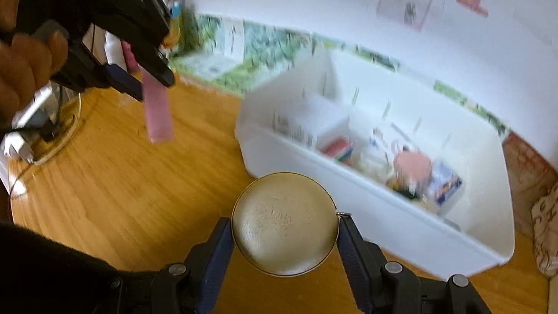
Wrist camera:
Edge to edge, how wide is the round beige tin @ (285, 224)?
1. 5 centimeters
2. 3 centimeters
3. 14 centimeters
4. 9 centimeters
1
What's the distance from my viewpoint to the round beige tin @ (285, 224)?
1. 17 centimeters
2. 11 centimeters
2
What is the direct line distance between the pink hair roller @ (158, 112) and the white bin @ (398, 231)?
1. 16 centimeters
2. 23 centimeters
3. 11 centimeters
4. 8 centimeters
2
